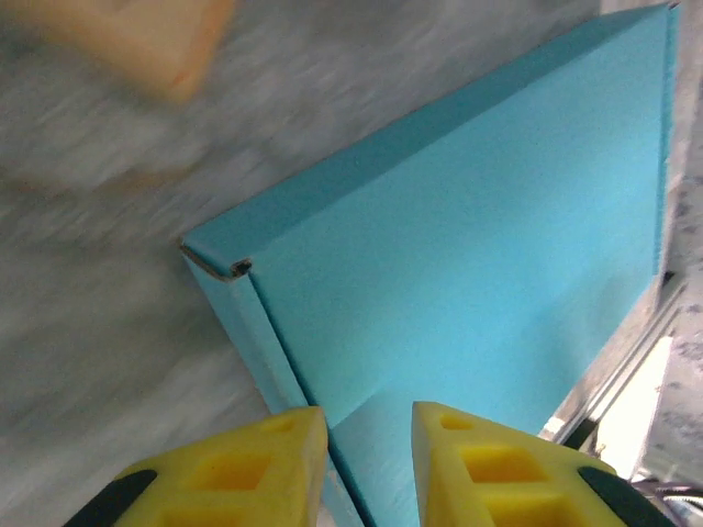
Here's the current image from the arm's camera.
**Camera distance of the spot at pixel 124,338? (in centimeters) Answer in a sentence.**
Along the camera's viewing axis, the spot at pixel 124,338 is 9.0 cm out.

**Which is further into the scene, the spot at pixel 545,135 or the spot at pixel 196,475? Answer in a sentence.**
Of the two, the spot at pixel 545,135 and the spot at pixel 196,475, the farther is the spot at pixel 545,135.

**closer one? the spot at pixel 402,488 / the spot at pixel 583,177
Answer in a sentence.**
From the camera's viewpoint, the closer of the spot at pixel 402,488 and the spot at pixel 583,177 is the spot at pixel 402,488.

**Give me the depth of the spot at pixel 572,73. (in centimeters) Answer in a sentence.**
Judging by eye, the spot at pixel 572,73 is 13.0 cm from the camera.

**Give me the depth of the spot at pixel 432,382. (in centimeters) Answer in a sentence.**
The camera is separated from the spot at pixel 432,382 by 11.4 cm.

